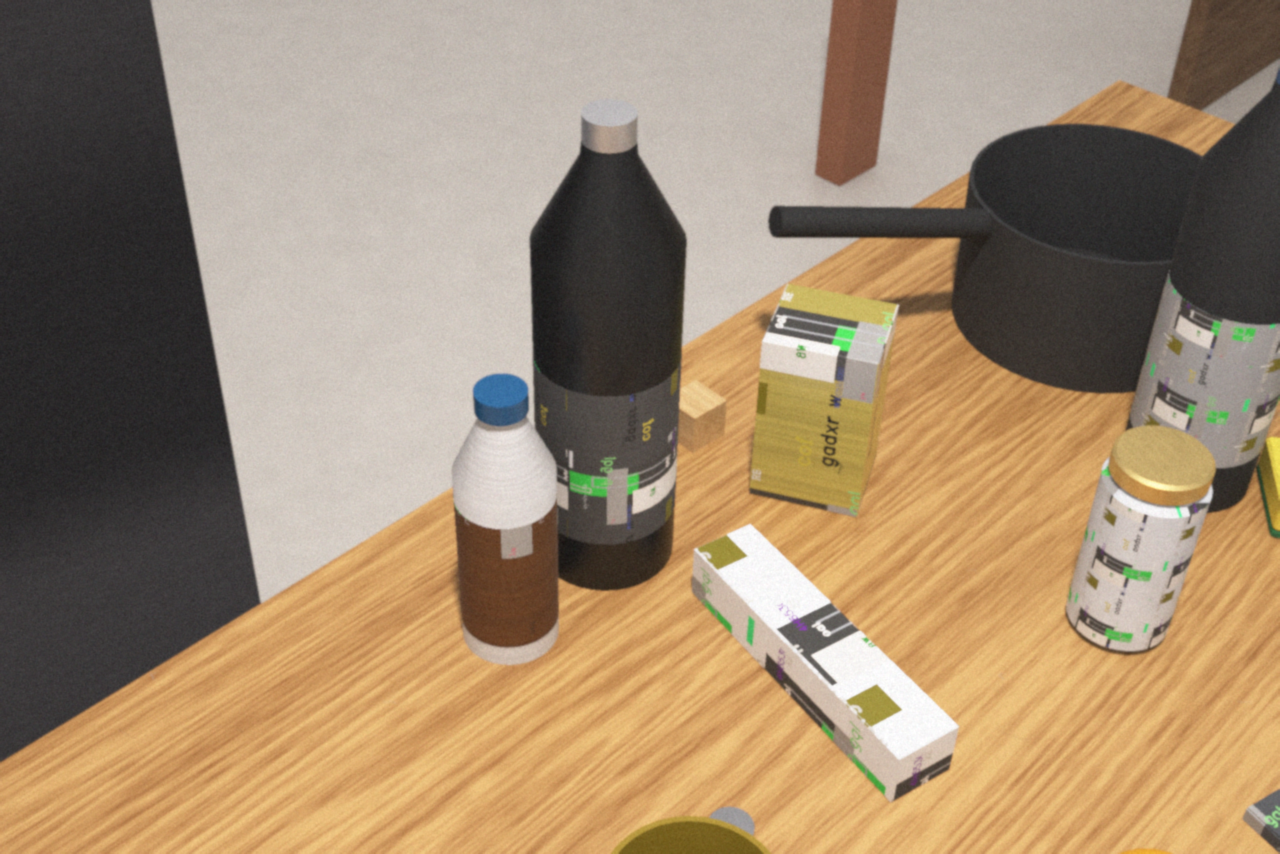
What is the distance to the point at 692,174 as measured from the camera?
114.66 inches

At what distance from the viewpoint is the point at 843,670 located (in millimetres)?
909

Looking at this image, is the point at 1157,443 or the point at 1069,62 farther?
the point at 1069,62

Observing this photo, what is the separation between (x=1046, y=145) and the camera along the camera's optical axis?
1.261 metres

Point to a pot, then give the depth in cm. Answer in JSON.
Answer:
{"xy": [1031, 281], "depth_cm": 114.0}

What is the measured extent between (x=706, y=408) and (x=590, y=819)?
331 millimetres

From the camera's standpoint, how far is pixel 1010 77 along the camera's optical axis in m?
3.237

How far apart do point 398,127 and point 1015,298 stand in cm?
205.9

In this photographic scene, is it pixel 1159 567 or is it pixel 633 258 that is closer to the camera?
pixel 633 258

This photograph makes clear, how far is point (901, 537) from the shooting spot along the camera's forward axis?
105.2 cm

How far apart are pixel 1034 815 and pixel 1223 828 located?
0.103m

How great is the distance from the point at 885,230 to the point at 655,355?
0.941ft

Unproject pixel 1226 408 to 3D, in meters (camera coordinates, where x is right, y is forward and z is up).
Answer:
(0.373, 1.020, 0.012)

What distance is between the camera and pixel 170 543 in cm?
179.4

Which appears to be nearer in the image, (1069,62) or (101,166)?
(101,166)

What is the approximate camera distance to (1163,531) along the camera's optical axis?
0.907 meters

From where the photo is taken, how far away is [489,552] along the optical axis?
2.956ft

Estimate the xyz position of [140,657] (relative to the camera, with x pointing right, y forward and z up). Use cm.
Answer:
(-57.7, 185.3, -26.6)
